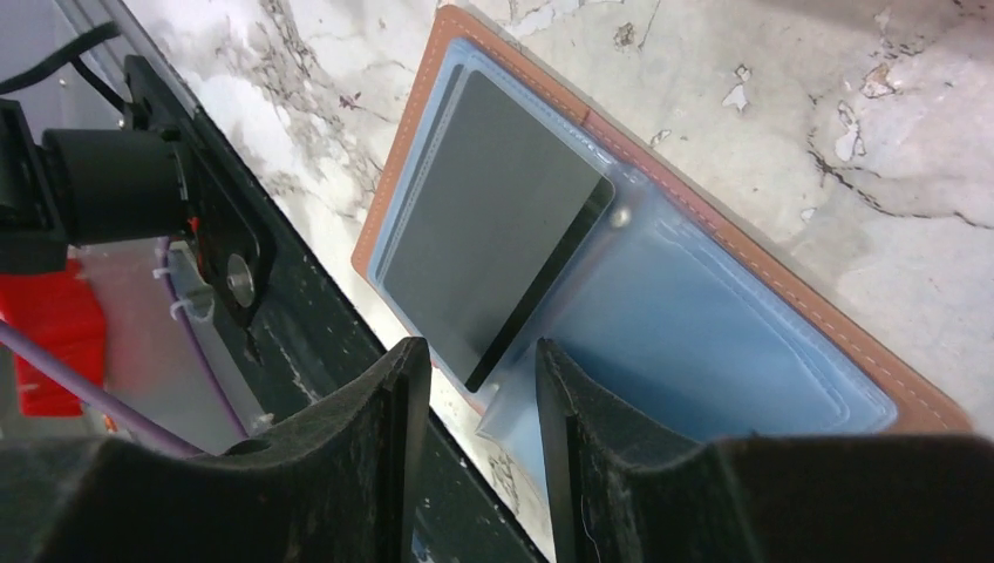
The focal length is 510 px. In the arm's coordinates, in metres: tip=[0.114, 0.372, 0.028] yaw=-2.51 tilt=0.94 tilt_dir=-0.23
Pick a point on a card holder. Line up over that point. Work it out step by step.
Card holder: pixel (678, 311)
Where the gripper would land: (500, 342)
Offset right in the image ≈ 0.054 m
Offset up in the image ≈ 0.019 m
Image right, in the arm's axes = (cos(yaw), sin(yaw)) = (cos(-2.51), sin(-2.51)) = (-0.807, -0.590)
Image up, in the arm's axes = (-sin(yaw), cos(yaw)) = (0.590, -0.807)
Move = offset right * image right + offset up * image up = 0.054 * (-0.807, -0.590) + 0.019 * (0.590, -0.807) = (-0.032, -0.047) m
Target = tip + move = (0.114, 0.372) + (-0.032, -0.047) = (0.082, 0.325) m
Distance to move = sqrt((-0.032)^2 + (-0.047)^2) = 0.057 m
Lined up already (within 0.02 m)? 0.057 >= 0.02, so no
